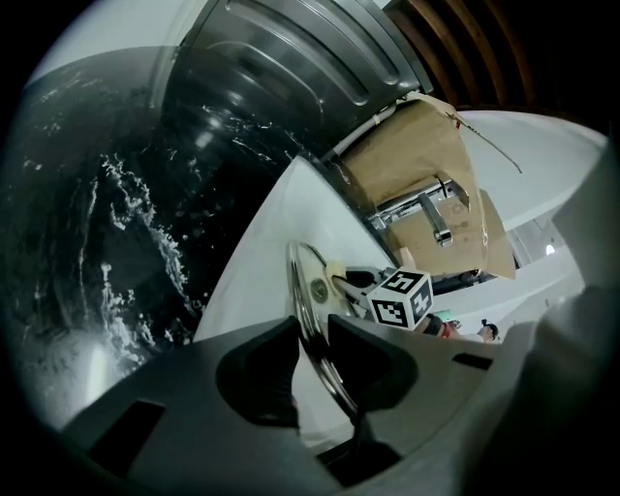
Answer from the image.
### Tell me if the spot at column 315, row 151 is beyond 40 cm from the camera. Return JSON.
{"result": false}

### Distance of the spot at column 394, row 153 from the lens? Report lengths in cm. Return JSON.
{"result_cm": 27.2}

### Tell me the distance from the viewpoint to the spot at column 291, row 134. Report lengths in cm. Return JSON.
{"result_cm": 15.8}

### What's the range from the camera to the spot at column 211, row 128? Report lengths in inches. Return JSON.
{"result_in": 3.0}

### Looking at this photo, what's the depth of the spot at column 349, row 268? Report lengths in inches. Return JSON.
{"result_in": 13.4}

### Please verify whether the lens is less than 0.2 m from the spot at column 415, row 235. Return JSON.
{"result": false}

